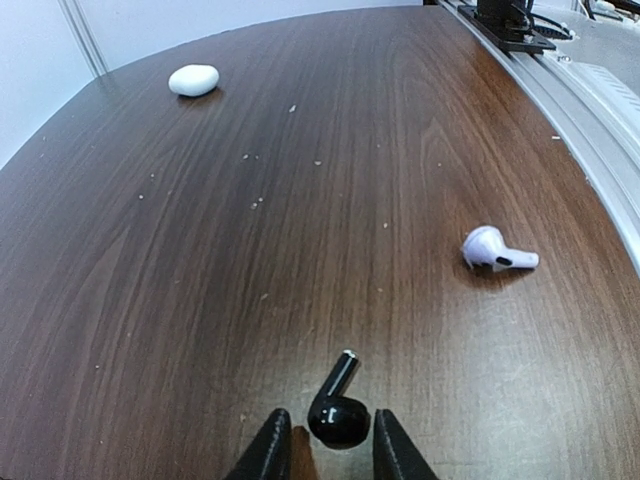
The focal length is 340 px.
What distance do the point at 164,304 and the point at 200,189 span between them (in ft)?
0.257

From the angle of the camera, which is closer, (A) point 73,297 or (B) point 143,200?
(A) point 73,297

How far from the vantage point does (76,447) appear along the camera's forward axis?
3.88 inches

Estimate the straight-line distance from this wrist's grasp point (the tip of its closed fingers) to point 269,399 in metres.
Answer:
0.026

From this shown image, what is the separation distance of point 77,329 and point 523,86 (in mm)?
345

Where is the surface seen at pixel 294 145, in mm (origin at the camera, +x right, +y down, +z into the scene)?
(-21, -65, 200)

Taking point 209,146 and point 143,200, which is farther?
point 209,146

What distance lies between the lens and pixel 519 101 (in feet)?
0.668

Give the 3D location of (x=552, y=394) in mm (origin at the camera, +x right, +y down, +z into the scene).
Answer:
(76, 49, 90)

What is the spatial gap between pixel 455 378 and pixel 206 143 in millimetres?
215

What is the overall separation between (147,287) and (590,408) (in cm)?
19.3

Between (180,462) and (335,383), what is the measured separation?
6.4 cm

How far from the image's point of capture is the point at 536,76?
22.9 centimetres

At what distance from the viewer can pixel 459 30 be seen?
0.323 metres

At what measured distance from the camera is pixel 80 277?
160 millimetres

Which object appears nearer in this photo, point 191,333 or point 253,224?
point 191,333

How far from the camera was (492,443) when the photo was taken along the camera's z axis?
85 millimetres

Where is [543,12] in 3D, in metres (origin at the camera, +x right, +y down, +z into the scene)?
(0.356, -0.394, 0.383)

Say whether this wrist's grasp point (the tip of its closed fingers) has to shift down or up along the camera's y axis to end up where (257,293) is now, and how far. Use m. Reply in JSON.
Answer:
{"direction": "up", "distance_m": 0.035}

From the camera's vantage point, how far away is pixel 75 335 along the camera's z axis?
0.443 ft

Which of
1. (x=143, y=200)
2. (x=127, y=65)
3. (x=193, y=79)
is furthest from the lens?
(x=127, y=65)

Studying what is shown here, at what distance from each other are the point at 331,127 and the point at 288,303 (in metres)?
0.127

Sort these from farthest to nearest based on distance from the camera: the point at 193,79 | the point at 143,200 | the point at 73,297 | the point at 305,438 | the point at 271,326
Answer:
1. the point at 193,79
2. the point at 143,200
3. the point at 73,297
4. the point at 271,326
5. the point at 305,438

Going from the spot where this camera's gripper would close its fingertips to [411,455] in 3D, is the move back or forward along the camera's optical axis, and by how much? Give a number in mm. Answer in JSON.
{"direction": "back", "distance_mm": 27}

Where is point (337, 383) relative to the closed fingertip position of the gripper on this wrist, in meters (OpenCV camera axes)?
(0.002, -0.009, 0.012)

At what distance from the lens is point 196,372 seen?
117 millimetres

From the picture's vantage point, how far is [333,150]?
0.190m
